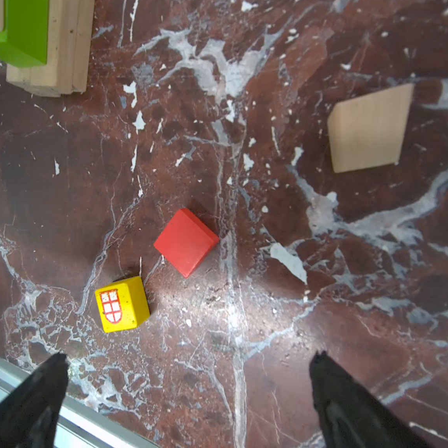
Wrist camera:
Estimate the yellow patterned cube at pixel (122, 304)'s real width, not how big it looks in the image. 34 millimeters.
Tell me which of the tan wedge-like block and the yellow patterned cube at pixel (122, 304) sits nearer to the lens. The tan wedge-like block.
Which is closer to where the photo was taken from, the marble table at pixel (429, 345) or the lime-green bar? The marble table.
please estimate depth for the red cube at pixel (186, 241) 167 millimeters.
Now find how far the tan wedge-like block at pixel (368, 127) is from the yellow patterned cube at pixel (122, 304). 172 millimeters.
